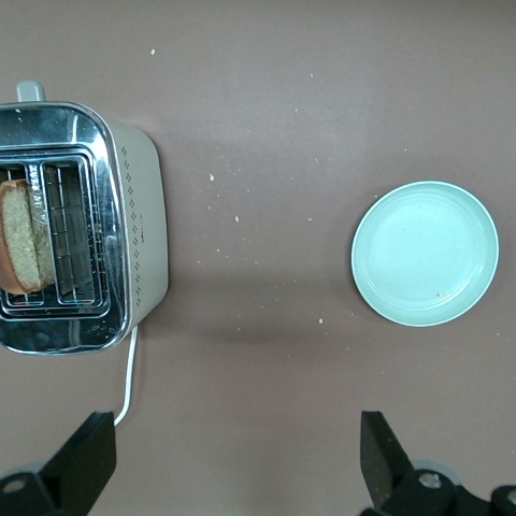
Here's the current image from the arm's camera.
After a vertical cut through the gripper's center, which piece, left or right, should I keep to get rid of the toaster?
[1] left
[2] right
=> [2]
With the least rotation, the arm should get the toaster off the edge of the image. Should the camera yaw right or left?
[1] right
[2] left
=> [1]
